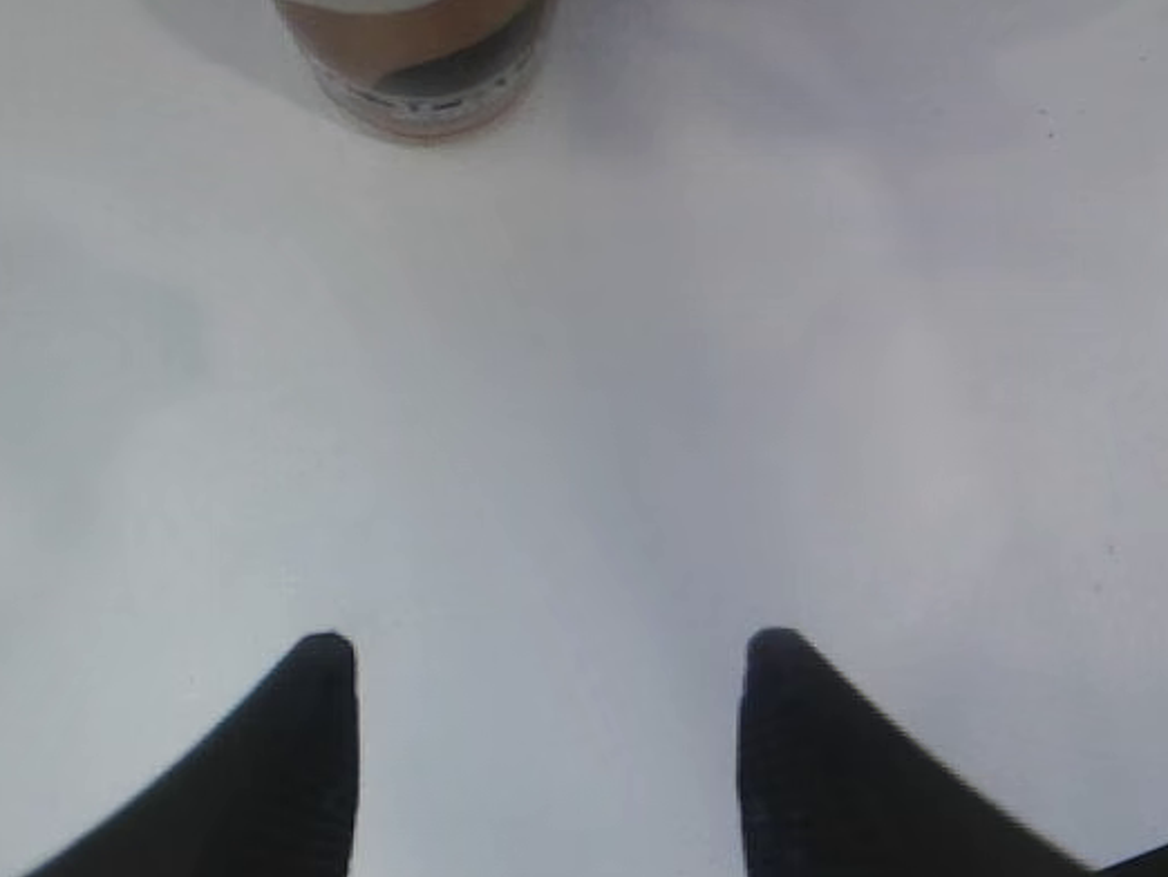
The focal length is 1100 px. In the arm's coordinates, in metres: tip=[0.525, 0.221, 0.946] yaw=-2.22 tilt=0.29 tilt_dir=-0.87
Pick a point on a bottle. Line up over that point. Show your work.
Bottle: pixel (419, 19)
Going straight down, the gripper lands at: (503, 484)
Gap right in the picture ≈ -0.018 m
Gap up in the picture ≈ 0.095 m
Picture right, in the arm's axes = (cos(yaw), sin(yaw)) = (cos(-2.22), sin(-2.22)) = (-0.605, -0.797)
Picture up, in the arm's axes = (-sin(yaw), cos(yaw)) = (0.797, -0.605)
Move = gap right × picture right + gap up × picture up = -0.018 × (-0.605, -0.797) + 0.095 × (0.797, -0.605) = (0.087, -0.043) m
New position = tip + move = (0.525, 0.221) + (0.087, -0.043) = (0.612, 0.178) m
Length of the move = √(0.087² + (-0.043)²) = 0.097 m
Lined up before moving (within 0.02 m)? 0.097 ≥ 0.02, so no
